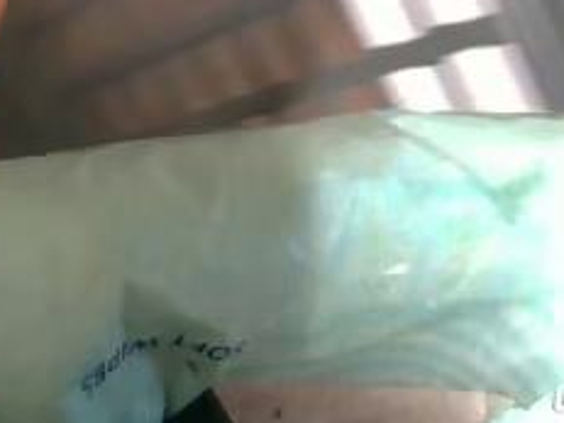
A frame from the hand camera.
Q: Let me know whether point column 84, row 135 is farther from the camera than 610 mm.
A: No
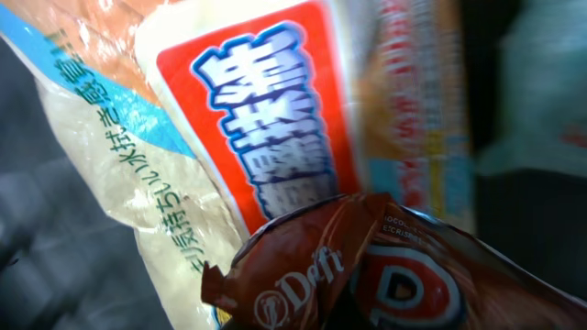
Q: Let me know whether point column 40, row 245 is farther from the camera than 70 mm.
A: Yes
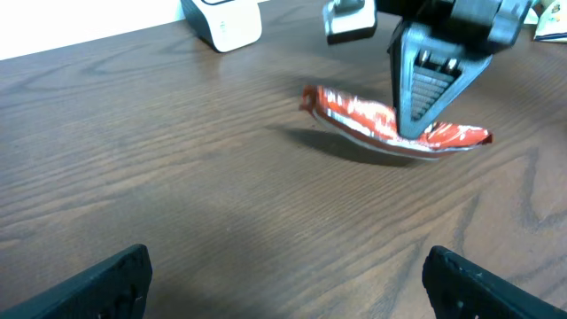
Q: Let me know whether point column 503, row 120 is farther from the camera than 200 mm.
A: Yes
